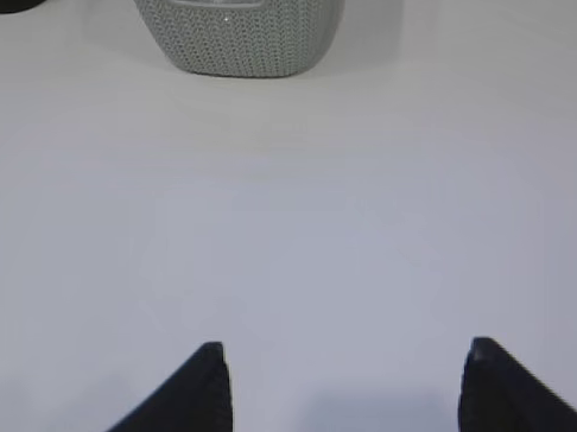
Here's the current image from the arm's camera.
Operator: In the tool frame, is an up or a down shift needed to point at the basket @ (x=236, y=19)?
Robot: up
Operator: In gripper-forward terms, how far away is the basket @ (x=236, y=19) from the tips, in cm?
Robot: 34.3 centimetres
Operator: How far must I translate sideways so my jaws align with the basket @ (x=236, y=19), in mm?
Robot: 68 millimetres to the left
